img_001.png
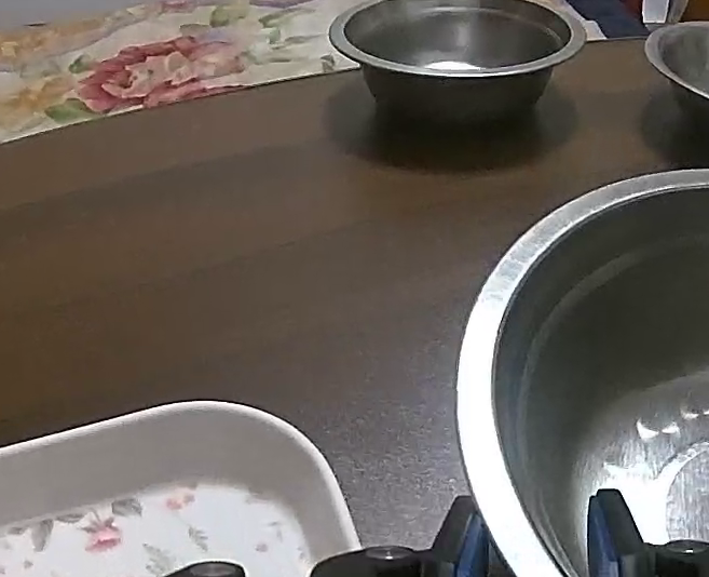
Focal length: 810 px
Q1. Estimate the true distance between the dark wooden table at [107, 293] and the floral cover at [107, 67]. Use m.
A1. roughly 1.014 m

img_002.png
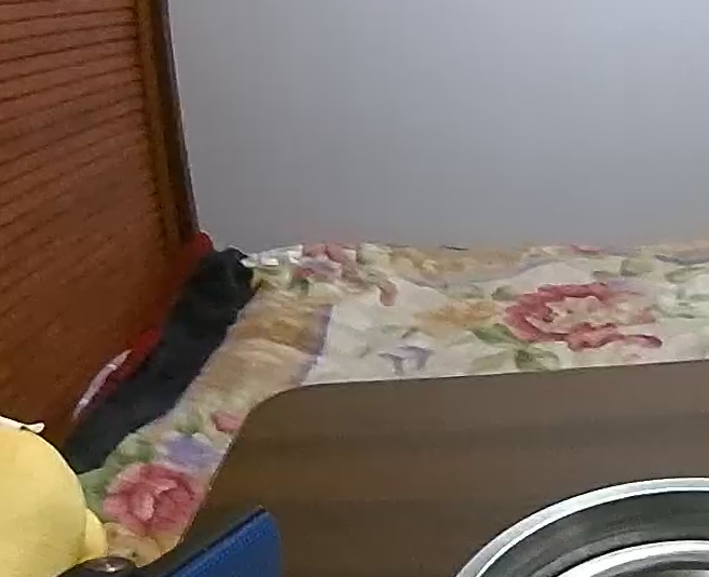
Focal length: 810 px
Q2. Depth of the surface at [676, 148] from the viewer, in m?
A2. About 2.180 m from the camera.

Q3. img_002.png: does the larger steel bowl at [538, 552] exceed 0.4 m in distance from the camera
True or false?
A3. False.

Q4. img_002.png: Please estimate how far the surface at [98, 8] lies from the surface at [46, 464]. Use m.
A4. 0.792 m

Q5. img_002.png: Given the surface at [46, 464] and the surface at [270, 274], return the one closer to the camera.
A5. Pretty sure it's the surface at [46, 464].

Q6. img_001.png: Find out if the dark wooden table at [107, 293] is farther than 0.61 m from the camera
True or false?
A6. False.

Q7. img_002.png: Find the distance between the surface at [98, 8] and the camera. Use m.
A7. 1.225 m.

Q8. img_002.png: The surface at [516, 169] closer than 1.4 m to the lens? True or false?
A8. False.

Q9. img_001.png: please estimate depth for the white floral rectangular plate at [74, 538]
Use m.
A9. It's about 0.200 m away.

